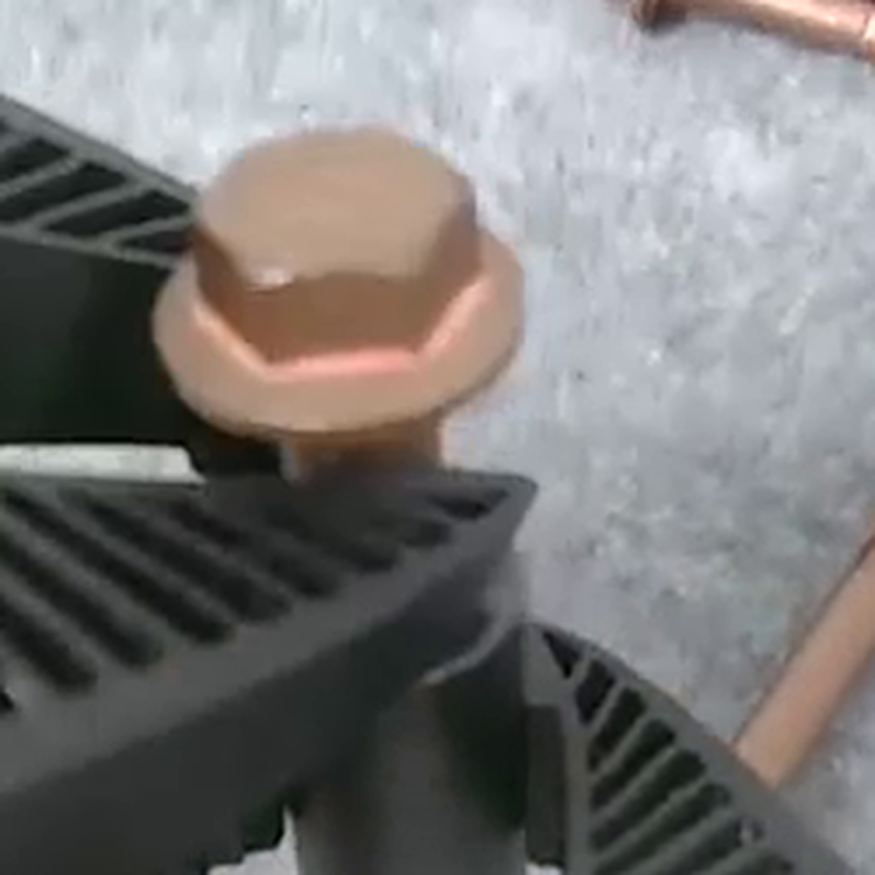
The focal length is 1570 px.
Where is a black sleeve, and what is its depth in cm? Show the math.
Position in the image: (400, 862)
Opposite edges: (302, 805), (530, 805)
Apparent span = 530 - 302 = 228 px
Physical span: about 1.8 cm
Distance from the camera = focal length * physical span / apparent span = 1570 * 1.8 / 228 = 12.4 cm
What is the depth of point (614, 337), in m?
0.253
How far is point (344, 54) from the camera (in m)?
0.286
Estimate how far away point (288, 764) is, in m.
0.082
